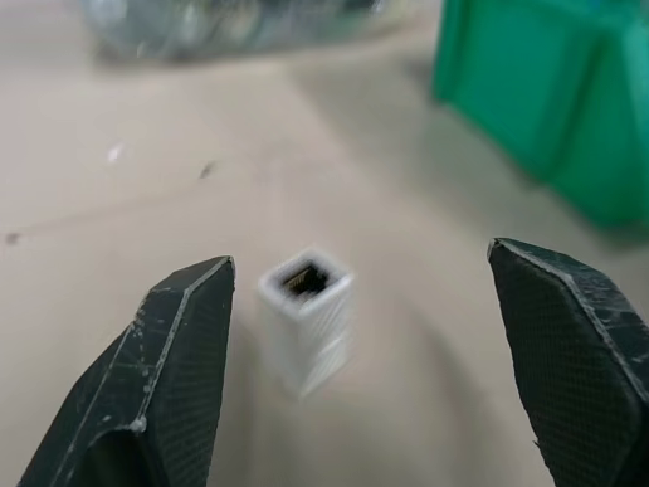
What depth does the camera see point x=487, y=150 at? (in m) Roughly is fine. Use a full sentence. The picture puts point x=487, y=150 at a depth of 0.24 m.
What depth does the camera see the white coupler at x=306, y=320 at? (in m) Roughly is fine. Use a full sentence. The picture puts the white coupler at x=306, y=320 at a depth of 0.11 m.
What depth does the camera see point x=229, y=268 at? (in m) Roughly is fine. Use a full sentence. The picture puts point x=229, y=268 at a depth of 0.11 m.
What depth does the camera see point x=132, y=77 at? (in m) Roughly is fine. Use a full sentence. The picture puts point x=132, y=77 at a depth of 0.28 m.
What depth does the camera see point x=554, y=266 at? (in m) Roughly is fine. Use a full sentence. The picture puts point x=554, y=266 at a depth of 0.08 m.
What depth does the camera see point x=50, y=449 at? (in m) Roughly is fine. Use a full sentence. The picture puts point x=50, y=449 at a depth of 0.06 m.
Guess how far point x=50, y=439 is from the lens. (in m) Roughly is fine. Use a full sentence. The camera is separated from point x=50, y=439 by 0.06 m.
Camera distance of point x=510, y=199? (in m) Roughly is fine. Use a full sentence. Point x=510, y=199 appears at a camera distance of 0.21 m.
